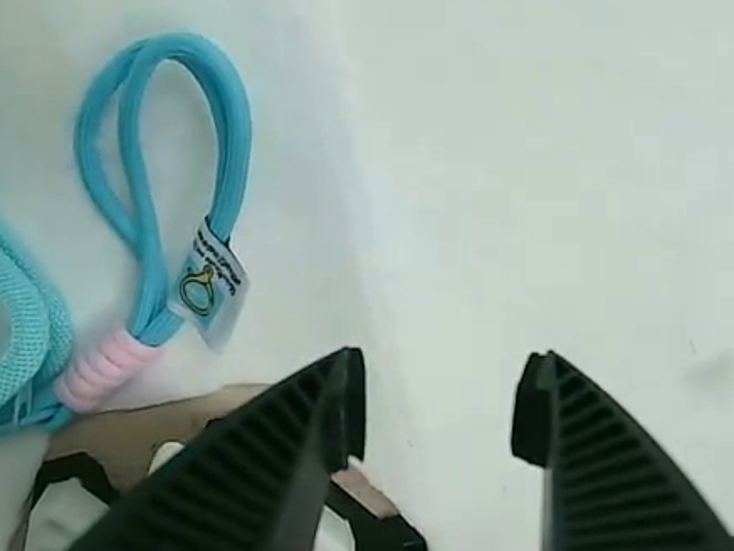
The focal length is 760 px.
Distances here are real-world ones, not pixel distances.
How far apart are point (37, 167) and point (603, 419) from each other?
0.564 ft

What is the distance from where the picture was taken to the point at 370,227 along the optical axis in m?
0.219

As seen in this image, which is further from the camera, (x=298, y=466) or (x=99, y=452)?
(x=99, y=452)

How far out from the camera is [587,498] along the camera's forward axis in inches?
3.65

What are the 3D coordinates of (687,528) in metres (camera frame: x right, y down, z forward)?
(0.037, 0.029, 0.087)

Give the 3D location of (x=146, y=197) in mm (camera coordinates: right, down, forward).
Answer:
(-61, -22, 215)

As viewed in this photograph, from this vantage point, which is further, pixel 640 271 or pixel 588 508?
pixel 640 271

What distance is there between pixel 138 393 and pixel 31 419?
3.0 centimetres

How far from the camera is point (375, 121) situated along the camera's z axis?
209 mm

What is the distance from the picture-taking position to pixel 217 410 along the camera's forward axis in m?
0.238

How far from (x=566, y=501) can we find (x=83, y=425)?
185 millimetres

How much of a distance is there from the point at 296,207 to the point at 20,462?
0.121 m

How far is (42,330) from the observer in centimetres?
21.1

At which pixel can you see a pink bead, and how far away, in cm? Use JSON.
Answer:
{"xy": [101, 363], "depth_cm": 22.0}

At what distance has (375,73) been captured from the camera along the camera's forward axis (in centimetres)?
20.5

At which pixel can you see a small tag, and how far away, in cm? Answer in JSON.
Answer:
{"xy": [207, 279], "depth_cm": 21.3}

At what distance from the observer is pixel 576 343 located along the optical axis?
23.0cm

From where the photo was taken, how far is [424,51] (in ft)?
0.665
